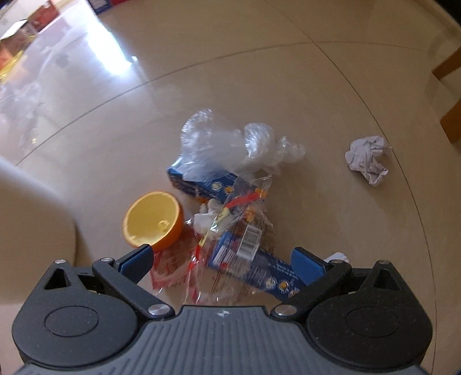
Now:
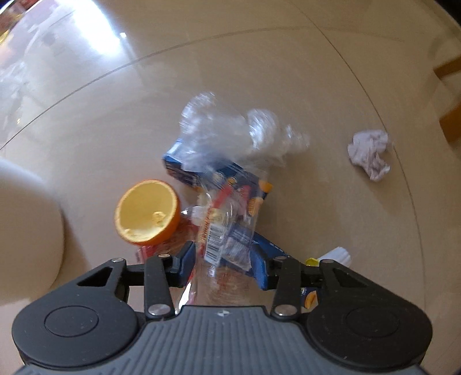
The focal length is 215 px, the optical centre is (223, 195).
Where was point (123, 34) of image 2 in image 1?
[134, 57]
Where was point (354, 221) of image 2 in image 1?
[355, 226]
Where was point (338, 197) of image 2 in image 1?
[337, 203]
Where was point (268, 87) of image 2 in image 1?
[266, 103]
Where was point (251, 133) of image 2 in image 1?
[247, 145]
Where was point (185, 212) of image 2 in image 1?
[189, 221]
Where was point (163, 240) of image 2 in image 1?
[165, 246]
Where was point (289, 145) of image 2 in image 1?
[284, 154]
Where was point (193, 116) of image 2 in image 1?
[192, 131]
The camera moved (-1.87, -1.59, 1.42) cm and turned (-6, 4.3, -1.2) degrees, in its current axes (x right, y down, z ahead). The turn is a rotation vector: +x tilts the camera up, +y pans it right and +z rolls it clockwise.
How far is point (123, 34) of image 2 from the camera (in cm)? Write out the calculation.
Same point in image 1: (134, 57)
Lens distortion: too large to triangulate
Depth: about 31.5 cm
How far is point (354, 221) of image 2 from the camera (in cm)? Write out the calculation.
Same point in image 1: (355, 226)
Lens distortion: too large to triangulate
Depth: about 24.4 cm
